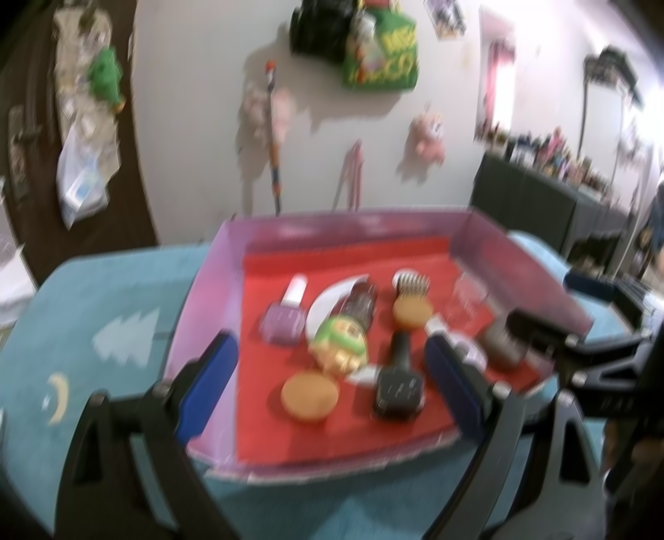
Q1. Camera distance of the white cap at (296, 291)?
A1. About 10 inches.

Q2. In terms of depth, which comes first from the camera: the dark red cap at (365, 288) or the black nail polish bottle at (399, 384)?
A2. the black nail polish bottle

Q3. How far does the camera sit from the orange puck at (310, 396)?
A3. The camera is 6 inches from the orange puck at (310, 396).

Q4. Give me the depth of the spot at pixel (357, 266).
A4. It's roughly 12 inches from the lens.

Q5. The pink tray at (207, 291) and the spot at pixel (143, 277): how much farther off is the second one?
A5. About 4 inches.

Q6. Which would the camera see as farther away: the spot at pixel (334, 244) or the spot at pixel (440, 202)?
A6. That would be the spot at pixel (440, 202).

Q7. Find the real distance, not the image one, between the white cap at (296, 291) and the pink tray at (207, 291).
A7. About 3 inches, straight-line.

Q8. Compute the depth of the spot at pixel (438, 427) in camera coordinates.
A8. The depth is 6 inches.

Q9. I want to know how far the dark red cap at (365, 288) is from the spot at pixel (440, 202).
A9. The distance is about 52 inches.

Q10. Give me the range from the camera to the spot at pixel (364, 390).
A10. Estimated at 7 inches.

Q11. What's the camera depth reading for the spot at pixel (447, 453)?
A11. It's about 5 inches away.

